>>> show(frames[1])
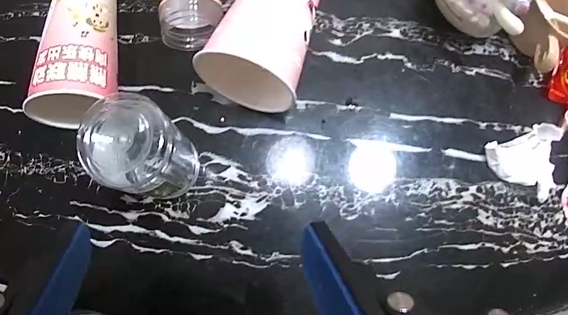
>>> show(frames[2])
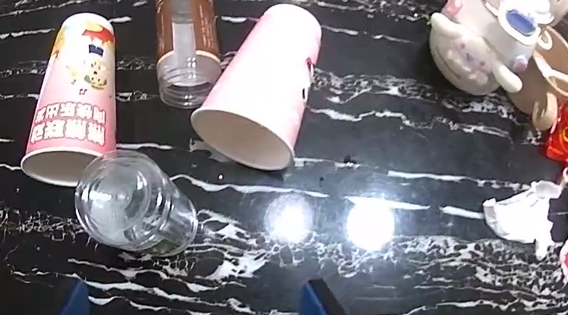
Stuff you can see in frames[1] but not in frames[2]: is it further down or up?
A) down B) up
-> A
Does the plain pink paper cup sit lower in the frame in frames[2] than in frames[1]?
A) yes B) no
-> A
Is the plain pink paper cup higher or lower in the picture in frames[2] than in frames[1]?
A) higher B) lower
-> B
